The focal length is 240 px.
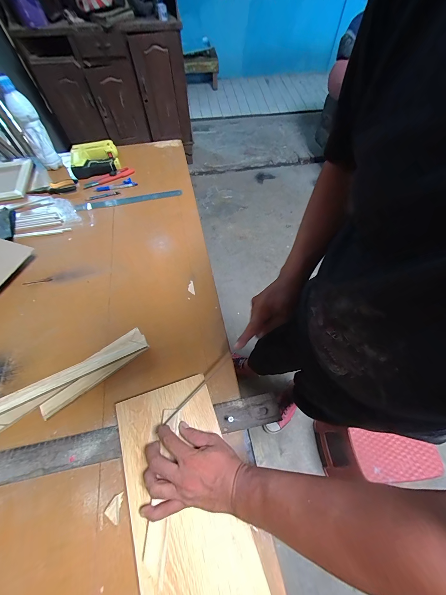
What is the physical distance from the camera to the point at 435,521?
0.164m

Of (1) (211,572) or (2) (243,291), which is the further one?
(2) (243,291)

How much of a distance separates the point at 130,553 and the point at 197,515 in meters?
0.104

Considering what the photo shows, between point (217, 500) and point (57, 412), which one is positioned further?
point (57, 412)

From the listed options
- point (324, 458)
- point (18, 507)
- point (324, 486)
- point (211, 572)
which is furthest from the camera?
point (324, 458)

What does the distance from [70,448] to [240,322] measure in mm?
1060

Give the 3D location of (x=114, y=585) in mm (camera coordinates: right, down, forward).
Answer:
(-147, 387, 319)

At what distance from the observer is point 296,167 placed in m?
2.192

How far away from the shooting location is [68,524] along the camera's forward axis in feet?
1.149

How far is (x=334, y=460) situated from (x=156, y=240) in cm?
109.1

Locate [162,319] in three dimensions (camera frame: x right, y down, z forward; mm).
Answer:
(-136, 50, 530)

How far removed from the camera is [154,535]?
1.060ft

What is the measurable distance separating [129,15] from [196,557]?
2.306 meters

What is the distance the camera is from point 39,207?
2.338ft

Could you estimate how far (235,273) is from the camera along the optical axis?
61.79 inches

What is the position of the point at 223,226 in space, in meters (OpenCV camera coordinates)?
(0.001, -0.533, 1.775)

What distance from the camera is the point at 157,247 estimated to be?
0.614 meters

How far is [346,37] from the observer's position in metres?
1.642

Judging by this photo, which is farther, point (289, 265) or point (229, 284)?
point (229, 284)

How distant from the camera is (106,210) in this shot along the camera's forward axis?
703mm

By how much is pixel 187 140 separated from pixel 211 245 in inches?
44.12

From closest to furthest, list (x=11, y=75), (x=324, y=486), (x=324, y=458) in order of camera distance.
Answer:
(x=324, y=486) → (x=324, y=458) → (x=11, y=75)

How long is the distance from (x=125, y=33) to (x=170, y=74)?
1.100ft
